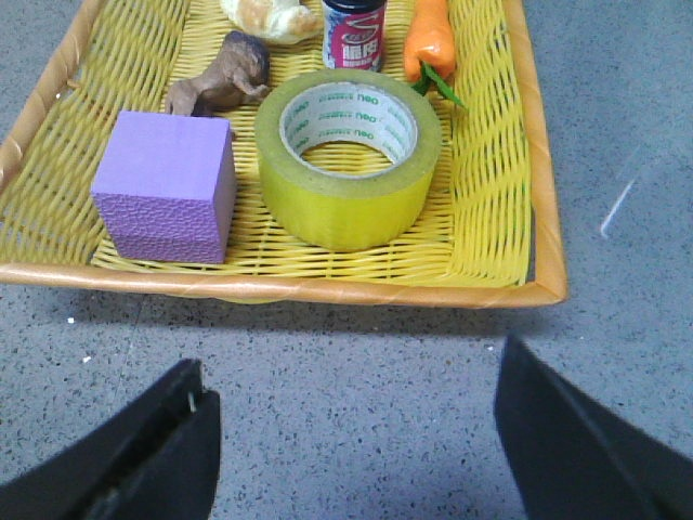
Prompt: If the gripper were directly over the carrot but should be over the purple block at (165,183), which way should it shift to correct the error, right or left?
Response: left

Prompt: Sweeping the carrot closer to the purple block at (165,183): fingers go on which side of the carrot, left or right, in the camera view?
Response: right

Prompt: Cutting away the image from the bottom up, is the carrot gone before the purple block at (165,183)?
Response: no

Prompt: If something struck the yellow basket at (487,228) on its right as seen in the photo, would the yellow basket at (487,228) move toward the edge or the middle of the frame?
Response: the middle

